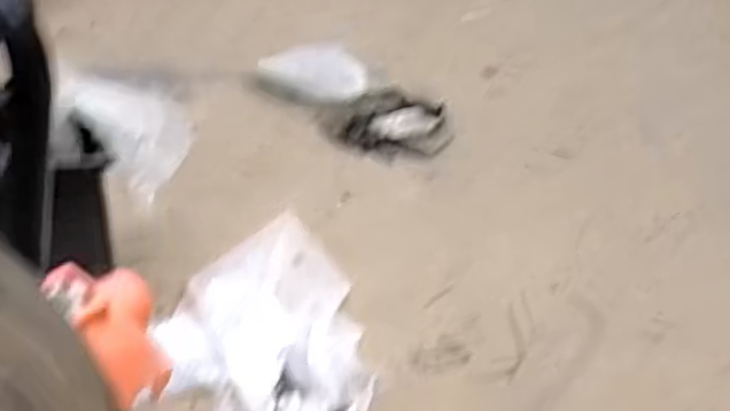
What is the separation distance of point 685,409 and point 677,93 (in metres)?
1.024

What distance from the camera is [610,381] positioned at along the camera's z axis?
3.743 feet

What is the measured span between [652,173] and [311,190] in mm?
704

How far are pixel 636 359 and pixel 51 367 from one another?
3.162 ft

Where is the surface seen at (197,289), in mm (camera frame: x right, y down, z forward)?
(-264, 133, 1269)

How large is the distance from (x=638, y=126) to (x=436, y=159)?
0.482m

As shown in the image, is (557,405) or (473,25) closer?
(557,405)

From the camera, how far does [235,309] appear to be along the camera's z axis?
123.7 centimetres

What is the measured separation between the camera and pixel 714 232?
4.823 feet

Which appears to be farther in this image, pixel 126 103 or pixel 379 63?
pixel 379 63

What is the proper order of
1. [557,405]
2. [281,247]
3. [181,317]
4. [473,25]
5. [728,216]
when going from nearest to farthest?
1. [557,405]
2. [181,317]
3. [281,247]
4. [728,216]
5. [473,25]

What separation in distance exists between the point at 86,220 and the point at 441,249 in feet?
2.184

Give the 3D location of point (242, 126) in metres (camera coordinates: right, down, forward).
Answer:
(-0.259, -0.167, 1.702)

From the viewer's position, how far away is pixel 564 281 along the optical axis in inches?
52.70

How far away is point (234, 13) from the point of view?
8.062 feet

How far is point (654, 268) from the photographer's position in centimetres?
136.2

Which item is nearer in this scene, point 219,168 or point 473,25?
point 219,168

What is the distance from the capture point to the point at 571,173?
1.679m

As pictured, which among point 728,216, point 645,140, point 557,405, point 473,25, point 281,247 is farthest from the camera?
point 473,25

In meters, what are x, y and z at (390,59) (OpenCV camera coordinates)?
(0.071, -0.405, 2.214)

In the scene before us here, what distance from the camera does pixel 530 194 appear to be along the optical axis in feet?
5.351

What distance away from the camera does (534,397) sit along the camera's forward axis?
113.0cm

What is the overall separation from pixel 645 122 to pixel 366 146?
657mm
